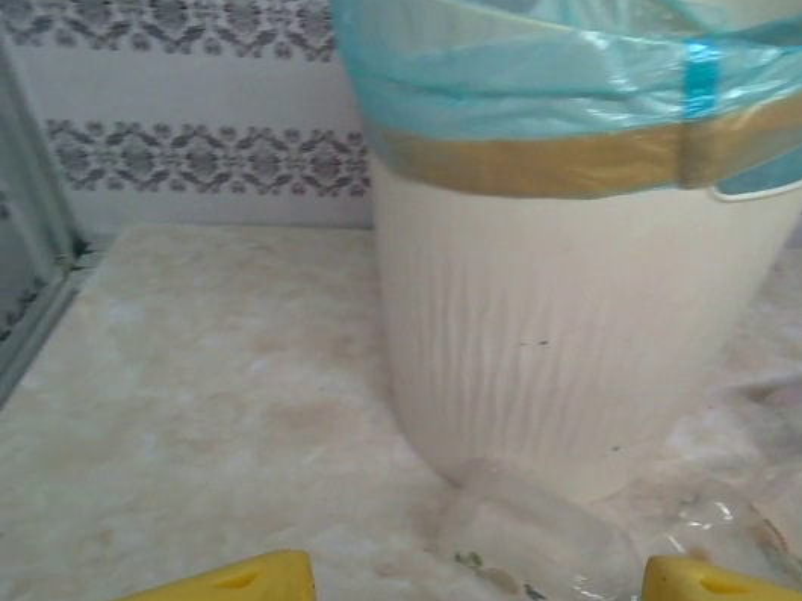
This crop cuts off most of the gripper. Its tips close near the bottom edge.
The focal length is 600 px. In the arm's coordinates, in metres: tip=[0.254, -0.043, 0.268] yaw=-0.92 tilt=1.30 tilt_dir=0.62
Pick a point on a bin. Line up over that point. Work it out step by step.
Bin: at (575, 345)
Where the gripper would land: below the picture
Offset right in the picture ≈ 0.057 m
Offset up in the picture ≈ 0.175 m
Picture right, in the arm's axes = (cos(yaw), sin(yaw)) = (cos(-0.92), sin(-0.92)) = (0.606, -0.796)
Picture up, in the arm's axes = (-sin(yaw), cos(yaw)) = (0.796, 0.606)
Move = offset right × picture right + offset up × picture up = 0.057 × (0.606, -0.796) + 0.175 × (0.796, 0.606) = (0.174, 0.061) m
New position = tip + move = (0.254, -0.043) + (0.174, 0.061) = (0.428, 0.018) m
Distance to move = √(0.174² + 0.061²) = 0.184 m
Lined up before the move (within 0.02 m)? 0.184 ≥ 0.02, so no
